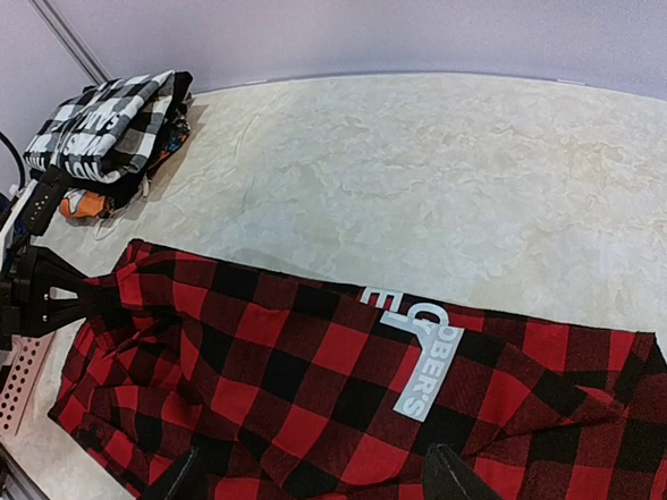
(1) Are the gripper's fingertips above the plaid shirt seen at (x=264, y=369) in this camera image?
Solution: no
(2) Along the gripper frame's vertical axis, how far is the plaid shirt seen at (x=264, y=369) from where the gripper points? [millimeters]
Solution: 128 down
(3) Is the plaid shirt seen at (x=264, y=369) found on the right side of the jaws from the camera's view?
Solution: no
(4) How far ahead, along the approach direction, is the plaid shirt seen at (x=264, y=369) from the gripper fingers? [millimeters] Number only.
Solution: 200
